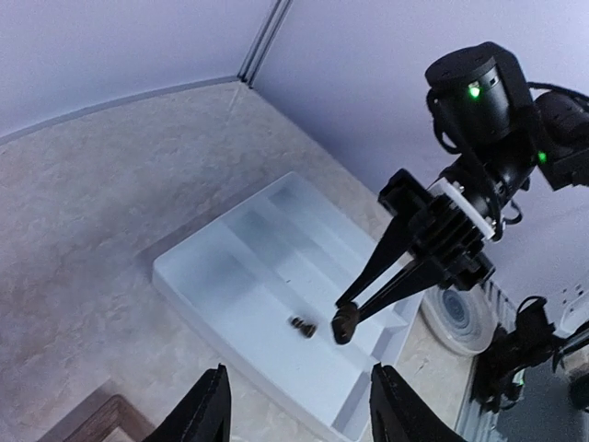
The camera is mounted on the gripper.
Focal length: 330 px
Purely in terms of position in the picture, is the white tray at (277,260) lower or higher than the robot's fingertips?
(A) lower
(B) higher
(B) higher
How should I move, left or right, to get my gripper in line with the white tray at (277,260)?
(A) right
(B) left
(B) left
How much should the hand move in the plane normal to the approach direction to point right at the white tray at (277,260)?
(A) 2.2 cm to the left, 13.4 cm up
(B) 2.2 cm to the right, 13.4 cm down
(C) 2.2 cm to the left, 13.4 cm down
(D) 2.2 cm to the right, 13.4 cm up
(C) 2.2 cm to the left, 13.4 cm down
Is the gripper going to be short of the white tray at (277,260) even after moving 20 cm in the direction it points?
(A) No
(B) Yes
(B) Yes
